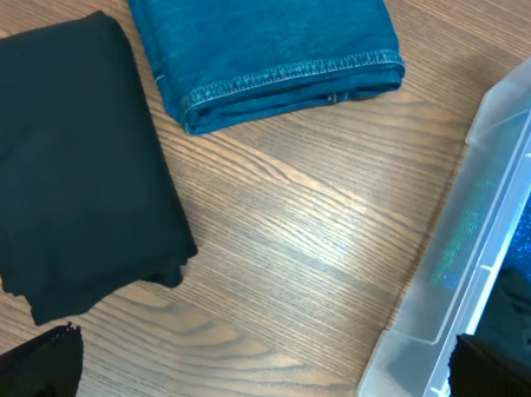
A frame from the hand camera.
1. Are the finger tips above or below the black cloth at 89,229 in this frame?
The finger tips appear below the black cloth at 89,229 in the frame.
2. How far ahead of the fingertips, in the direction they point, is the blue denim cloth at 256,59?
Estimated 26.4 cm.
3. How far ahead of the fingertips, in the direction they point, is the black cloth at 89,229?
Estimated 19.3 cm.
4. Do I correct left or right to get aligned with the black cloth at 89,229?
I'd say left.
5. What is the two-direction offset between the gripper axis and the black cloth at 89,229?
Go 13.8 cm left and 7.1 cm down.
